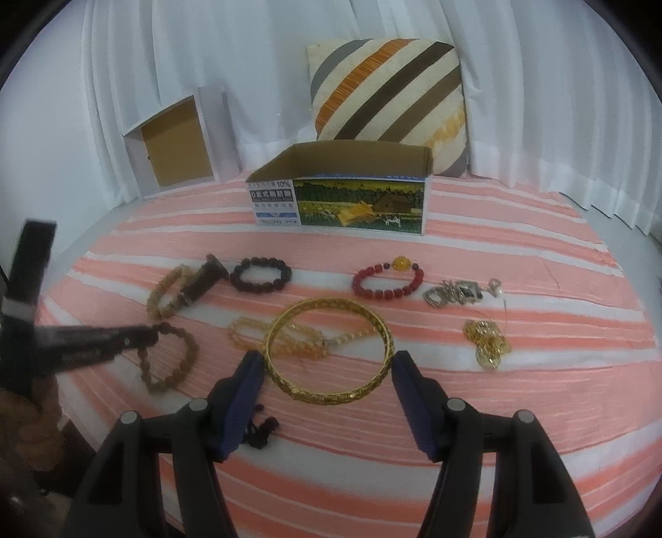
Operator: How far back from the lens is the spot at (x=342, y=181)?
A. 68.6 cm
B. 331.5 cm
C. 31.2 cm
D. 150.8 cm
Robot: C. 31.2 cm
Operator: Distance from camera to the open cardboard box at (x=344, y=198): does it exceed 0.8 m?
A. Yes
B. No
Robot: B. No
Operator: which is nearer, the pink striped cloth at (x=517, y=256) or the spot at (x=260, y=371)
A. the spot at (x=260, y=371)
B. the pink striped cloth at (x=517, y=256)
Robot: A. the spot at (x=260, y=371)
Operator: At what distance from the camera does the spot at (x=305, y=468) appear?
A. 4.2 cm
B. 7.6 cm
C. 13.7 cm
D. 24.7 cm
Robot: C. 13.7 cm
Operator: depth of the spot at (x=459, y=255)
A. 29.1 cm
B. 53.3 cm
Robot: A. 29.1 cm
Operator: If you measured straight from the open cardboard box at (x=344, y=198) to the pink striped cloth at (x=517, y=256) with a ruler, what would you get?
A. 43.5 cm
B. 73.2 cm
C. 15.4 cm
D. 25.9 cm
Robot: D. 25.9 cm
